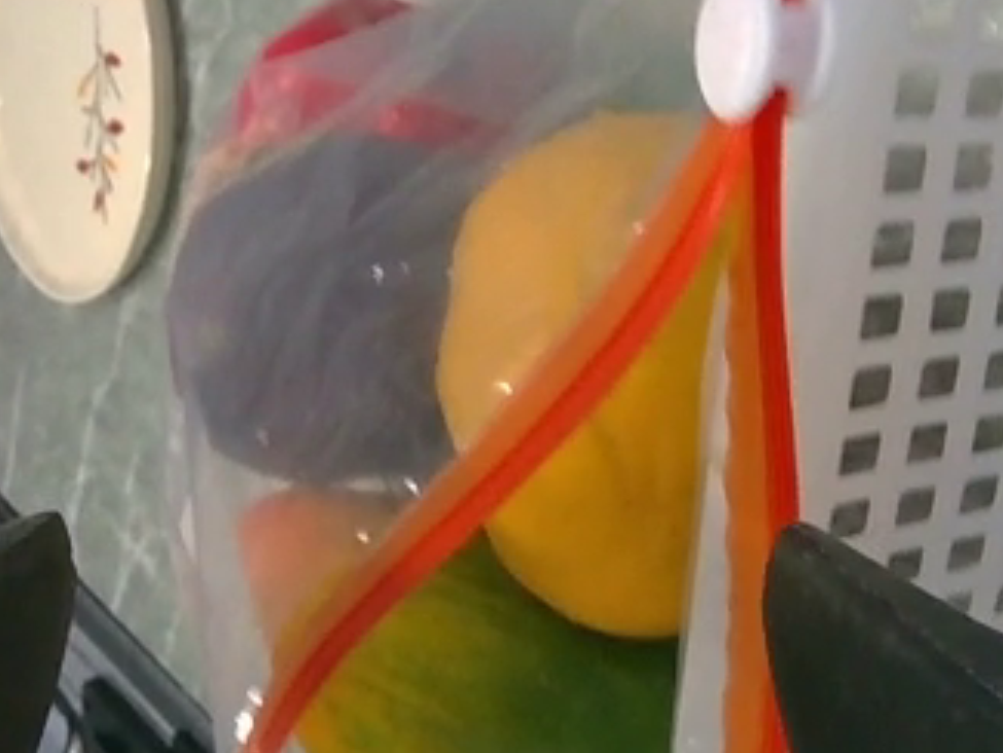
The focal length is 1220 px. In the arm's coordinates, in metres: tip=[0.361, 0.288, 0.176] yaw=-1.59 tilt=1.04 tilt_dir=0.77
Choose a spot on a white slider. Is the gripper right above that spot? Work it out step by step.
White slider: at (760, 38)
Spot straight below the gripper: (698, 466)
Offset right in the picture ≈ 0.017 m
Offset up in the picture ≈ 0.061 m
Picture right, in the arm's axes = (cos(yaw), sin(yaw)) = (cos(-1.59), sin(-1.59)) = (-0.019, -1.000)
Picture up, in the arm's axes = (-sin(yaw), cos(yaw)) = (1.000, -0.019)
Move = offset right × picture right + offset up × picture up = 0.017 × (-0.019, -1.000) + 0.061 × (1.000, -0.019) = (0.061, -0.018) m
Target = tip + move = (0.361, 0.288) + (0.061, -0.018) = (0.422, 0.270) m
Length of the move = √(0.061² + (-0.018)²) = 0.064 m
Lined up (within 0.02 m)? 0.064 ≥ 0.02, so no
